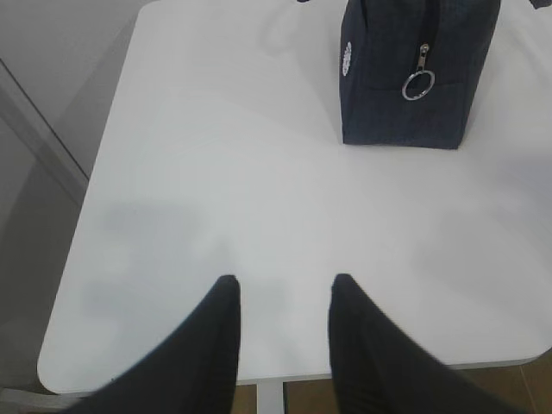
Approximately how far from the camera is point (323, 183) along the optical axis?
441 millimetres

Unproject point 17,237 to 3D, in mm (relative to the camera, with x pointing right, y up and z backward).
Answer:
(-469, -81, -778)

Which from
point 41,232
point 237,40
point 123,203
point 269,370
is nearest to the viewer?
point 269,370

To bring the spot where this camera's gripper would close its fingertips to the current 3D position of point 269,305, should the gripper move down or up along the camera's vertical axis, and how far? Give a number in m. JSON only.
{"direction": "down", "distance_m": 0.062}

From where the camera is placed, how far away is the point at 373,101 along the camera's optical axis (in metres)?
0.407

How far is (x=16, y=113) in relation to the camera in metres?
0.775

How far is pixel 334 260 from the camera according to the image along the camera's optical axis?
38.7 centimetres

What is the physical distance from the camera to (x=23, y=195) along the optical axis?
794 millimetres

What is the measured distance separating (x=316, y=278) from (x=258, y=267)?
0.054 metres

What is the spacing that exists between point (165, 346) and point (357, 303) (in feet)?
0.143

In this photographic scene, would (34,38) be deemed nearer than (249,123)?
No

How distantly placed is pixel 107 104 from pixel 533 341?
0.773 m

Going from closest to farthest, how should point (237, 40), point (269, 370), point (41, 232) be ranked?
point (269, 370) < point (237, 40) < point (41, 232)

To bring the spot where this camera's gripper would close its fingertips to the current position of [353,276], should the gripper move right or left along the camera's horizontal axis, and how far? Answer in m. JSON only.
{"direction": "right", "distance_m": 0.065}

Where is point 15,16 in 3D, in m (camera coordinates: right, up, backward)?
(-0.404, 0.273, -0.661)

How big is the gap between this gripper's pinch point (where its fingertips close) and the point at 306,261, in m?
0.272

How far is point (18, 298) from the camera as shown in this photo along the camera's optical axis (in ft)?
2.561

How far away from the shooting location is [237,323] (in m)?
0.111

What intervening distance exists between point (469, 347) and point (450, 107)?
0.216 m

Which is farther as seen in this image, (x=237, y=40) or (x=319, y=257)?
(x=237, y=40)

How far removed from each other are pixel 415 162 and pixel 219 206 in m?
0.209

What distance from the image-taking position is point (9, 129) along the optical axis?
2.484 feet

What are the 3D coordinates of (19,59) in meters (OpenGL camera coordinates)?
(-0.429, 0.224, -0.715)

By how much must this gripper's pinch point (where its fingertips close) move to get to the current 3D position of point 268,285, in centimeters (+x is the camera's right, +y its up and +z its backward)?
(-0.9, -4.8, -25.9)

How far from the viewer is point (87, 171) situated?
0.949m

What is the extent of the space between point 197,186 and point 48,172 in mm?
555
